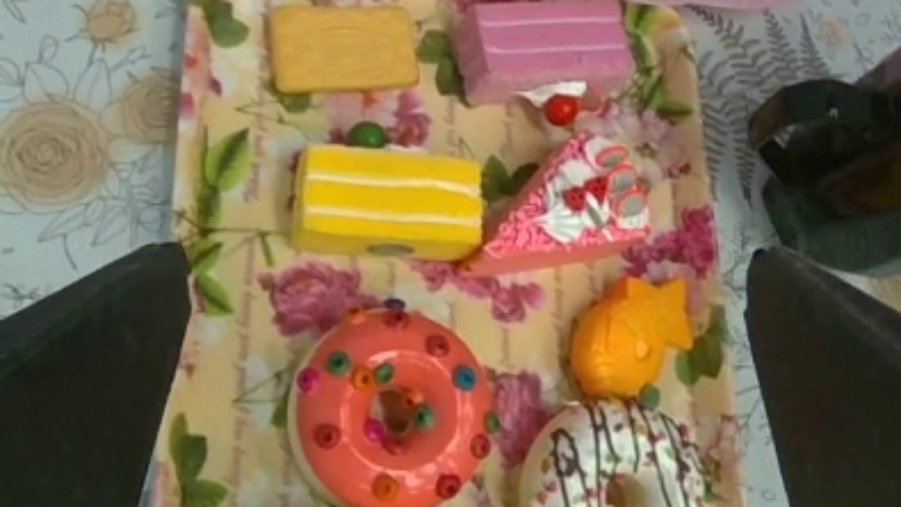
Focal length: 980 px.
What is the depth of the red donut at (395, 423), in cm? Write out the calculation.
Real span ≈ 6.6 cm
Opposite edges: (315, 488), (462, 341)
Span in pixels = √((462 - 315)² + (488 - 341)²) = 208 px
Depth = focal length × real span / span in pixels = 980 × 6.6 / 208 = 31.1 cm
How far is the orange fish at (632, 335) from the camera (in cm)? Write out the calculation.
Real span ≈ 3.6 cm
Opposite edges: (598, 299), (662, 367)
Span in pixels = √((662 - 598)² + (367 - 299)²) = 93 px
Depth = focal length × real span / span in pixels = 980 × 3.6 / 93 = 37.9 cm
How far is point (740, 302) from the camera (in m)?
0.416
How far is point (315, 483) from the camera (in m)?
0.316
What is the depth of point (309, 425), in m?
0.312
